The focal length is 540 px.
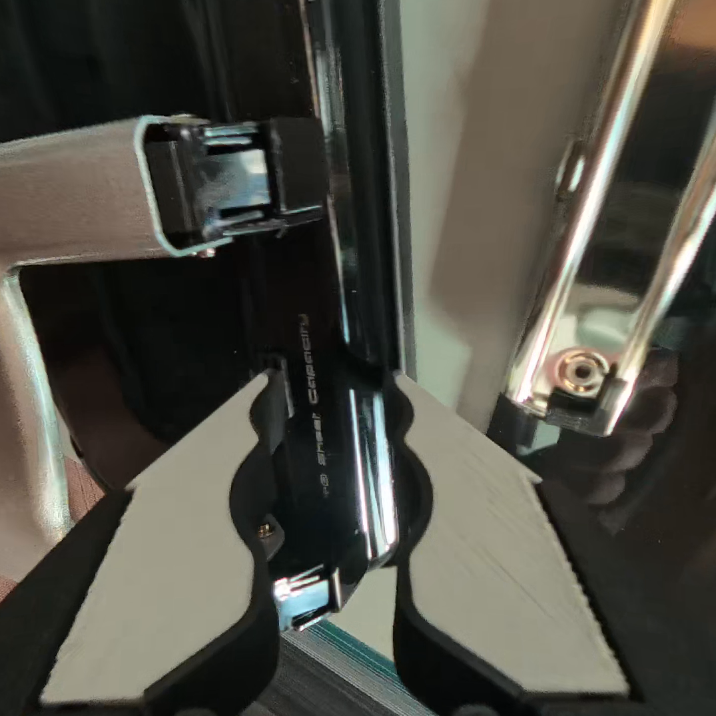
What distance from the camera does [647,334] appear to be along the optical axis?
0.127m

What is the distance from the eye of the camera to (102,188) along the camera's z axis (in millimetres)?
108

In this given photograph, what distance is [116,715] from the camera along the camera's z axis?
5.4cm

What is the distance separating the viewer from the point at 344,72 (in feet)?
0.434

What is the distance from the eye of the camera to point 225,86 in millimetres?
134

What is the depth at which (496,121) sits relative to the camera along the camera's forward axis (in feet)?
0.446

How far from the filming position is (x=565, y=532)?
0.275ft

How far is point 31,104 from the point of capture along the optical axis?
195mm
